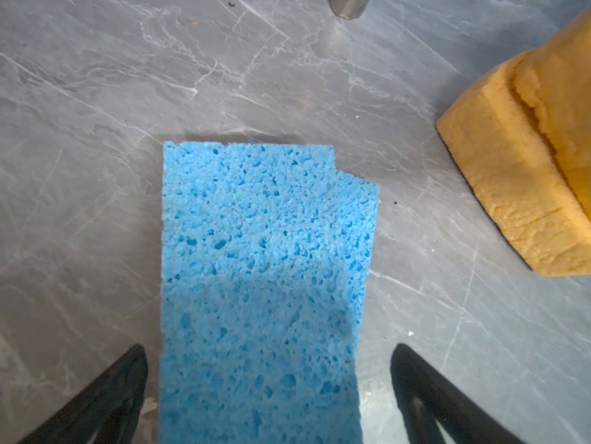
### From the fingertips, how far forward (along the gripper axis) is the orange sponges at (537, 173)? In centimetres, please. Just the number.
5.9

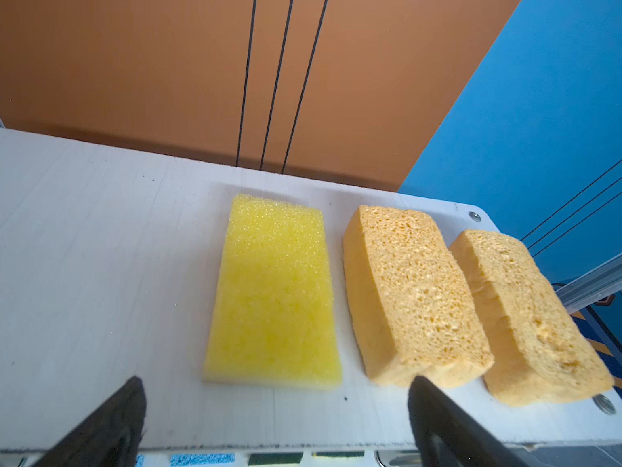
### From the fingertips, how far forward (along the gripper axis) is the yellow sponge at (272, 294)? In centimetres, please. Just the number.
6.1

